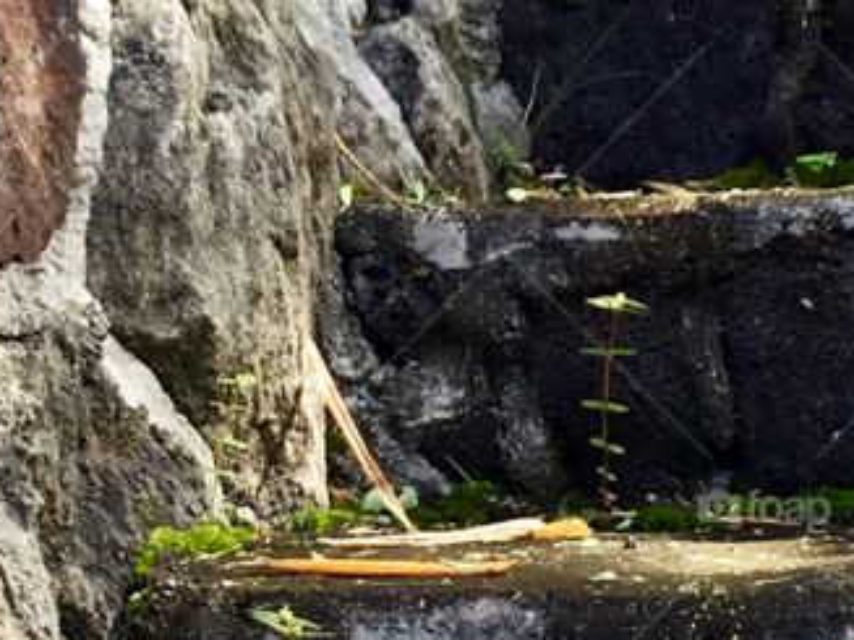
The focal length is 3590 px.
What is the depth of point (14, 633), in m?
1.783
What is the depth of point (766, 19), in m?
2.446
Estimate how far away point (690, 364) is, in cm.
213.1
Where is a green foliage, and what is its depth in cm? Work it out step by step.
Pixel: (607, 390)
Edge pixels: (604, 510), (615, 291)
Size in pixels = √((615 - 604)² + (510 - 291)²) = 219 px
Real size ≈ 13.2 cm
Distance from the camera = focal length × real size / size in pixels = 3590 × 13.2 / 219 = 216.4 cm
